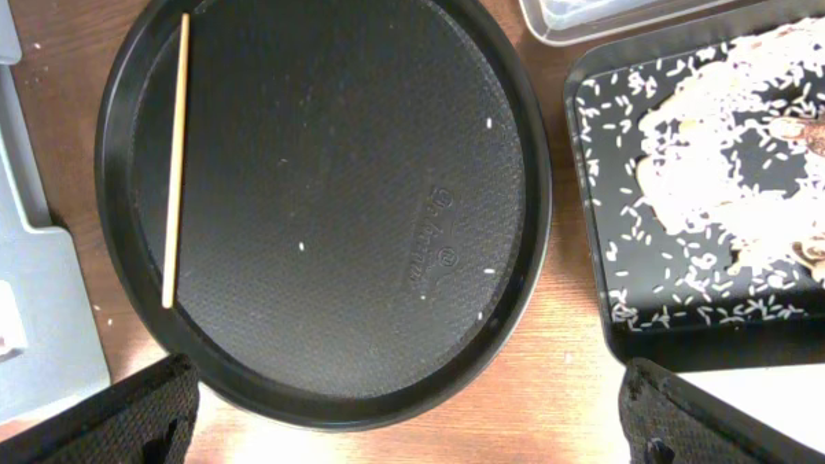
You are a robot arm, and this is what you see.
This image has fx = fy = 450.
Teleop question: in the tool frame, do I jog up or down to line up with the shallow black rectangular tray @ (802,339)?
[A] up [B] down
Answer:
[B] down
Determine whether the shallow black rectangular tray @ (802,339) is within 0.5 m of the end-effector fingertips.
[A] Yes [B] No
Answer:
[A] Yes
